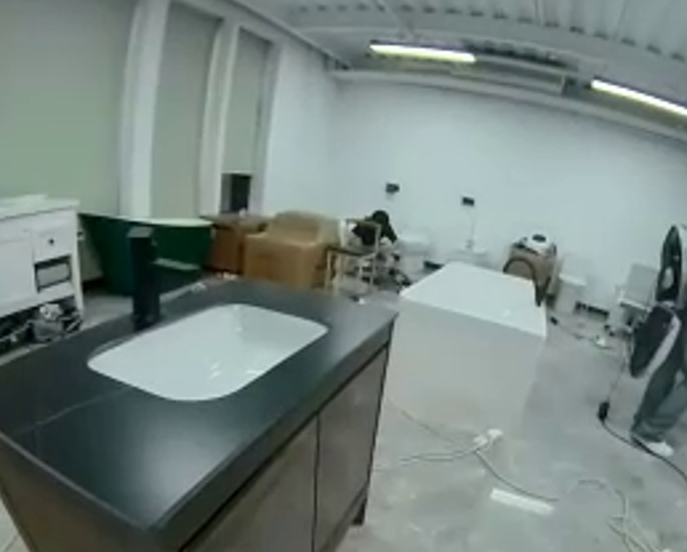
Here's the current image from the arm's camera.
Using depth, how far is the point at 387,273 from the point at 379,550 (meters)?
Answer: 3.753 meters.
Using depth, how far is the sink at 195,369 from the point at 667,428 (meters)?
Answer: 2.438 meters.
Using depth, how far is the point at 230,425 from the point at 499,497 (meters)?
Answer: 1.304 meters.
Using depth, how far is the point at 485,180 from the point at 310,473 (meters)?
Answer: 4.993 meters.
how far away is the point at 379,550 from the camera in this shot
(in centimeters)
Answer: 107.1 centimeters.
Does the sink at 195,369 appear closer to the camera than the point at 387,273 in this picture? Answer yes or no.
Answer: Yes.
